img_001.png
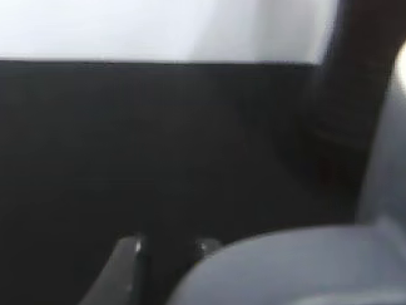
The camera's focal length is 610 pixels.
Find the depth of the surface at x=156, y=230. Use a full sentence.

In camera coordinates, the surface at x=156, y=230 has a depth of 24.5 cm.

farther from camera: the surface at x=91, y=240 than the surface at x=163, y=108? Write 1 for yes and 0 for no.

0

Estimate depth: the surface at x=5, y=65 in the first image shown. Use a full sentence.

Seen from the camera, the surface at x=5, y=65 in the first image shown lies at a depth of 33.3 cm.

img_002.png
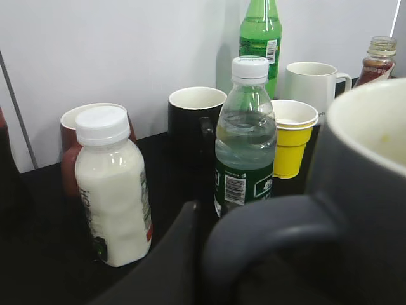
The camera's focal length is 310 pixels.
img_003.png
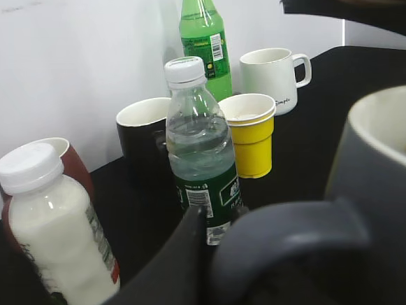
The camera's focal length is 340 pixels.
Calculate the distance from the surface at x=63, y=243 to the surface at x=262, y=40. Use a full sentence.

From the surface at x=63, y=243 to the surface at x=262, y=40 it is 52.1 cm.

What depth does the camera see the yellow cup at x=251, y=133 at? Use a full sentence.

The yellow cup at x=251, y=133 has a depth from the camera of 37.7 cm.

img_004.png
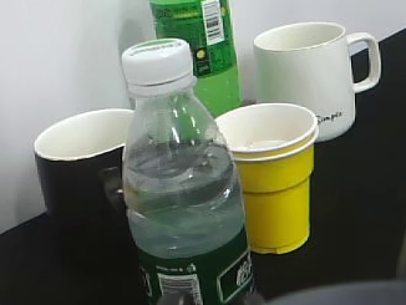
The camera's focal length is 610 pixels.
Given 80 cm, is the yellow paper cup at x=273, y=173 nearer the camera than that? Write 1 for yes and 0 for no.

1

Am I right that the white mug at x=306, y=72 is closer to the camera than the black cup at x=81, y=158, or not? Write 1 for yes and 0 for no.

0

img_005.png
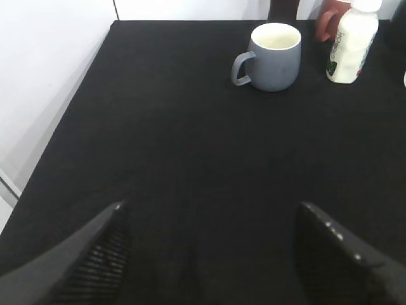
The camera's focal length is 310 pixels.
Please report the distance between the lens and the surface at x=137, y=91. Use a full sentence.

From the lens, the surface at x=137, y=91 is about 52.8 cm away.

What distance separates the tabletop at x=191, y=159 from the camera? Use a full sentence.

The tabletop at x=191, y=159 appears at a camera distance of 42.3 cm.

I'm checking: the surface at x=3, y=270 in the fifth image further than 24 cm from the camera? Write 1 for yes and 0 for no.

1

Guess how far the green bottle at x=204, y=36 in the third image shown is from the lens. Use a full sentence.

The z-distance from the camera to the green bottle at x=204, y=36 in the third image shown is 44.8 cm.

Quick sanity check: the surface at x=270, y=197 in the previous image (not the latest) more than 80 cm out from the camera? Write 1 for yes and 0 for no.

0

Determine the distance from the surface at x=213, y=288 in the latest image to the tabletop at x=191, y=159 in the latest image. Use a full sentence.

The distance from the surface at x=213, y=288 in the latest image to the tabletop at x=191, y=159 in the latest image is 16.7 cm.

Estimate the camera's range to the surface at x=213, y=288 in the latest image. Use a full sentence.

Relative to the camera, the surface at x=213, y=288 in the latest image sits at a depth of 31.2 cm.

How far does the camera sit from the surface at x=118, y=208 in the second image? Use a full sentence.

Seen from the camera, the surface at x=118, y=208 in the second image lies at a depth of 25.2 cm.

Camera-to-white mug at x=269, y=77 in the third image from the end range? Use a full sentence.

The camera is separated from the white mug at x=269, y=77 in the third image from the end by 52.4 cm.

